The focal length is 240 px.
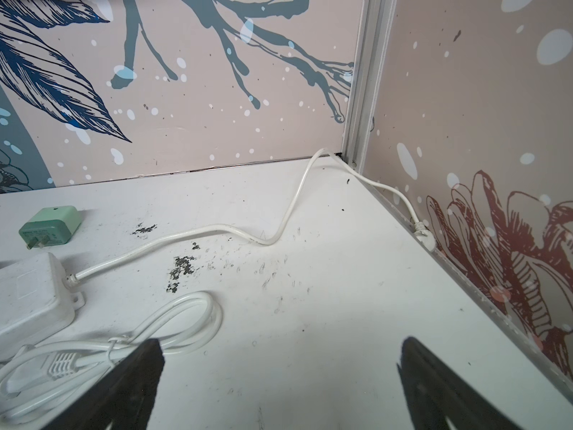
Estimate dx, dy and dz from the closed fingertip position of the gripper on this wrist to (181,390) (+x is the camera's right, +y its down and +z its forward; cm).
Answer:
(-7.4, 7.2, 8.3)

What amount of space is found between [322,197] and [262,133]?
19.1 centimetres

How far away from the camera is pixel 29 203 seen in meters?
0.349

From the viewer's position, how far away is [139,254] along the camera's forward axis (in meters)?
0.275

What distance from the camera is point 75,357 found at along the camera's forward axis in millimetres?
192

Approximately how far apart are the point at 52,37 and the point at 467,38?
53.1 cm

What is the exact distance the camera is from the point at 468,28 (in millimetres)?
259

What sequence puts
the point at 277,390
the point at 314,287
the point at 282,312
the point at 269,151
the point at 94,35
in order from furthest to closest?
the point at 269,151 → the point at 94,35 → the point at 314,287 → the point at 282,312 → the point at 277,390

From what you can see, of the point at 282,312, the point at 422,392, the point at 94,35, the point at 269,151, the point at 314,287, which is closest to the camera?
the point at 422,392

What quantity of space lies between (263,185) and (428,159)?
0.246m

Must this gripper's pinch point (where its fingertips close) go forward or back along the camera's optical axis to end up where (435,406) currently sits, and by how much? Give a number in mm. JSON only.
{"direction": "back", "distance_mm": 19}

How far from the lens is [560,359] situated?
0.772ft

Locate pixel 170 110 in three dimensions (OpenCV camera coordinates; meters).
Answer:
(-0.202, -0.170, 0.413)

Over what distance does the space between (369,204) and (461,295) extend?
6.18 inches

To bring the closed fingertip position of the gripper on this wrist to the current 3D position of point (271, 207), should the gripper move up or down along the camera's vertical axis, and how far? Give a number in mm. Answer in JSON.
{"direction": "up", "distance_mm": 59}

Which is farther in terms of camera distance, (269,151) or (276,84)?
(269,151)

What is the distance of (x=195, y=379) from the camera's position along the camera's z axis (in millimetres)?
184

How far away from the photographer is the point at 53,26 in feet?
1.058

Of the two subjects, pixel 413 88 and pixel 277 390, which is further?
pixel 413 88

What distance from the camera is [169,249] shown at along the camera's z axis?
285 millimetres

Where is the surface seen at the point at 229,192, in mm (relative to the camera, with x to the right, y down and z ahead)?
(-92, -34, 383)

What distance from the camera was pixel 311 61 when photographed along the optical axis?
0.425 m

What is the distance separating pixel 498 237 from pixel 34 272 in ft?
1.530

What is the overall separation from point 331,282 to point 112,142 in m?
0.428

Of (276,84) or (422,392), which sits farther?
(276,84)

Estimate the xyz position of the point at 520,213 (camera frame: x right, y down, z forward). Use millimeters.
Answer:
(231, -2, 242)

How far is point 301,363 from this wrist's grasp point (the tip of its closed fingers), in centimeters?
11.8
